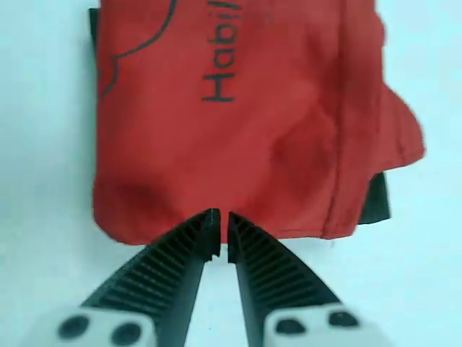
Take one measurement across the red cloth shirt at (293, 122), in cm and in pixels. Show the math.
True size ≈ 17.1 cm
Endpoints: (97, 122), (416, 122)
Size in pixels = 416 - 97 = 319 px
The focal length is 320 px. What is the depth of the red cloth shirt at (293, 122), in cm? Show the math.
Distance from the camera = focal length × true size / size in pixels = 320 × 17.1 / 319 = 17.2 cm
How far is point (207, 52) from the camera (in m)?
0.181
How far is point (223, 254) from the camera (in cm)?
22.8
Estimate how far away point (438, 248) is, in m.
0.250
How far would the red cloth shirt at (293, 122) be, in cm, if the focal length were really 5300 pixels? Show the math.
Distance from the camera = focal length × true size / size in pixels = 5300 × 17.1 / 319 = 284.1 cm
